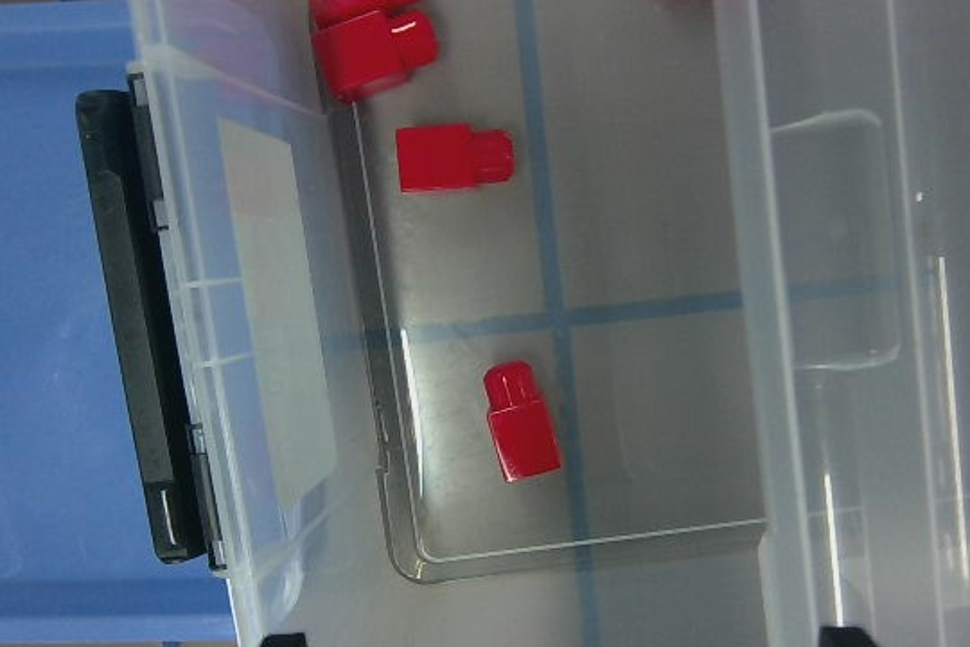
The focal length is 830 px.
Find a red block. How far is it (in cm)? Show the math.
Position in the image: (521, 430)
Edge pixels: (503, 363), (535, 476)
Span in the image = √((535 - 503)² + (476 - 363)²) = 117 px
Real span ≈ 5.9 cm
Depth = focal length · real span / span in the image = 830 · 5.9 / 117 = 41.9 cm
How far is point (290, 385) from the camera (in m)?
0.341
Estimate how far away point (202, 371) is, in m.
0.289
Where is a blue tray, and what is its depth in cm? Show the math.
Position in the image: (31, 529)
Edge pixels: (65, 4), (73, 640)
Span in the image = √((73 - 65)² + (640 - 4)²) = 636 px
Real span ≈ 33.7 cm
Depth = focal length · real span / span in the image = 830 · 33.7 / 636 = 44.0 cm
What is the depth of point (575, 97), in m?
0.436
